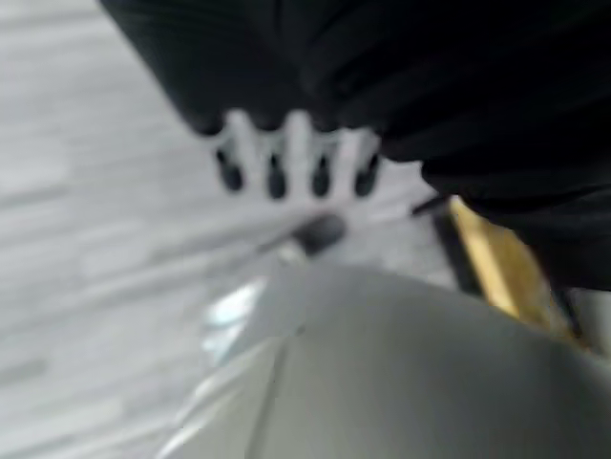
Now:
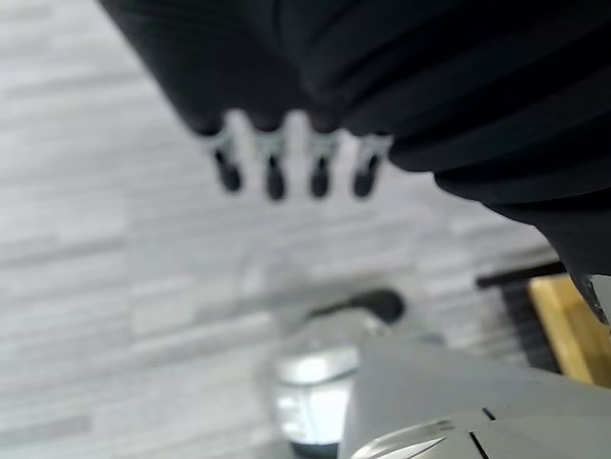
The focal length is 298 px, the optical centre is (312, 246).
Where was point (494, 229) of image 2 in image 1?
hidden
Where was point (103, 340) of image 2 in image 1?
[43, 287]
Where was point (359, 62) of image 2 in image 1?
on the gripper
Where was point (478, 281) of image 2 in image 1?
[412, 209]
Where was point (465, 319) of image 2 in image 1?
[400, 243]
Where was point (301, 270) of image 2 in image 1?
[245, 207]
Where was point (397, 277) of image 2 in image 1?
[337, 209]
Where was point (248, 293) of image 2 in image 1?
[193, 231]
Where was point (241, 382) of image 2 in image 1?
[193, 314]
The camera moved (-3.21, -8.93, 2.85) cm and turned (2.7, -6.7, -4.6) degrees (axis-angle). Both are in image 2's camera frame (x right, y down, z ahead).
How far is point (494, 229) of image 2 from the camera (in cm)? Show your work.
Same point in image 1: hidden, so can't triangulate
Depth by eye ≈ 56.1 cm
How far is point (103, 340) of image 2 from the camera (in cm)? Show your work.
Same point in image 1: (43, 287)
Lens distortion: small
Corrected for the turn = (43, 287) rotated by (-2.7, 6.7, 4.6) degrees = (97, 278)
Disparity in y = 278 - 340 = -62 px
Pixels from centre = 278 - 246 = 32 px
Depth = (focal length × move down - pixels from centre × move ahead) / disparity = (298 × (-8.93) - 32 × 2.85) / (-62) = (-2661.14 - 91.2) / (-62) = -2752.34 / (-62) = 44.4 cm
